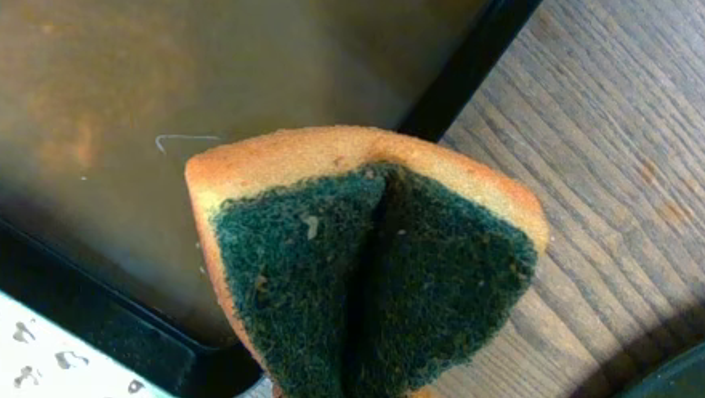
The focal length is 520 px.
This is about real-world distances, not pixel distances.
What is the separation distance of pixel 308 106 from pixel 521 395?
0.576 ft

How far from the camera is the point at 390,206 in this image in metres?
0.073

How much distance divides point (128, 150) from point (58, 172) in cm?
2.9

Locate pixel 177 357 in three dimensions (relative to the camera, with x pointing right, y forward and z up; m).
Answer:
(-0.070, 0.204, -0.063)

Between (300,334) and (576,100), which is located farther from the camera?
(576,100)

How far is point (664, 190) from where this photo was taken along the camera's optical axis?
0.851ft

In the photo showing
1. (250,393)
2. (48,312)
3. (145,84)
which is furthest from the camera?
(250,393)

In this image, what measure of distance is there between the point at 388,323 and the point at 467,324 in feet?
0.036

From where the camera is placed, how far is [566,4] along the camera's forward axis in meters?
0.240

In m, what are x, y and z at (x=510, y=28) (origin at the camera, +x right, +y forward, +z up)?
(0.060, 0.200, 0.065)

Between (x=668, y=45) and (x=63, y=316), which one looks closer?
(x=63, y=316)

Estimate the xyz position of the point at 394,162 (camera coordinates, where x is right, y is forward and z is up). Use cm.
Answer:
(0.6, 7.3, 0.5)

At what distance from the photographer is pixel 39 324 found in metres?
0.213

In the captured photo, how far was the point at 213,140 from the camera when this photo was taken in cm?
21.4

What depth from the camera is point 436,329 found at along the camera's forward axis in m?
0.070

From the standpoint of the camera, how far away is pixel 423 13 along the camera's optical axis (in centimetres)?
22.3

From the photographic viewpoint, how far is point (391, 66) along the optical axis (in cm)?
22.3

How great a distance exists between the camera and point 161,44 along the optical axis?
0.676 feet

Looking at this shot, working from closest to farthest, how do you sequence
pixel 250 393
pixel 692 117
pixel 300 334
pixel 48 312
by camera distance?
pixel 300 334
pixel 48 312
pixel 250 393
pixel 692 117

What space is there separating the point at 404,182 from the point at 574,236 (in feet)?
0.685

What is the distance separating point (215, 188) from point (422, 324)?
0.033 m

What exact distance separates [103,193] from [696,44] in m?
0.279
